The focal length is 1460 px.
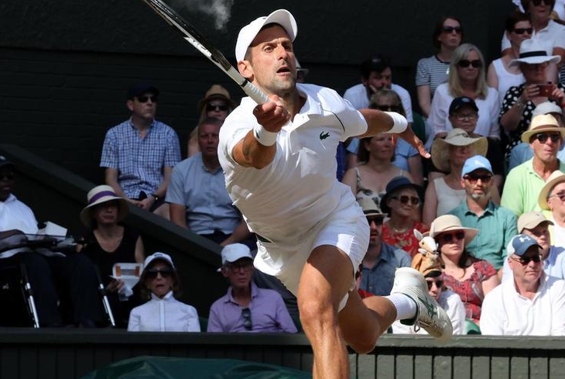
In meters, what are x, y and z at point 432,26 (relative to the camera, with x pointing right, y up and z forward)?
(1.60, 1.74, 15.70)

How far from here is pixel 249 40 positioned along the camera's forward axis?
6278mm

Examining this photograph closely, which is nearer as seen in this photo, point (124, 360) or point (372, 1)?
point (124, 360)

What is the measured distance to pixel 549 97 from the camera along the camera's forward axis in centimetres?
1369

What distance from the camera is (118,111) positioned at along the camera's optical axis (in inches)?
575

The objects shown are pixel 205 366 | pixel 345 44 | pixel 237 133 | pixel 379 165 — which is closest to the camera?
pixel 237 133

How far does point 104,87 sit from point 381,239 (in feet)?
13.3

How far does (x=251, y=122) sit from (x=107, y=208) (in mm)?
6297

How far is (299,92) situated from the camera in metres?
6.39

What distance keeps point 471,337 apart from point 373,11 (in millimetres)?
5758

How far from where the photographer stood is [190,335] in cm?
1085

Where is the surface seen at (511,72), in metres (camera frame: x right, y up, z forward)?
(2.21, 1.13, 14.19)

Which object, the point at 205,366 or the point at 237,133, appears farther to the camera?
the point at 205,366

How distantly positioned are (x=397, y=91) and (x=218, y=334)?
3704 mm

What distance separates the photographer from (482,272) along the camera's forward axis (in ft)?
37.5

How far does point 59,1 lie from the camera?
14.4 metres

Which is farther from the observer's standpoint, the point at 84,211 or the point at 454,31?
the point at 454,31

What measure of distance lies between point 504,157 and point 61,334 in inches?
193

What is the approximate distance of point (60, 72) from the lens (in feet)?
47.4

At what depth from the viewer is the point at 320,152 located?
6.27m

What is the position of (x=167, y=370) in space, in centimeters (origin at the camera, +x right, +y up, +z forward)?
(-82, -129, 1042)

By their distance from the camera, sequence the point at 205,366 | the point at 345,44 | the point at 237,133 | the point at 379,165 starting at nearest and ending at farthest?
the point at 237,133, the point at 205,366, the point at 379,165, the point at 345,44

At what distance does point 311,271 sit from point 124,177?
24.8 feet
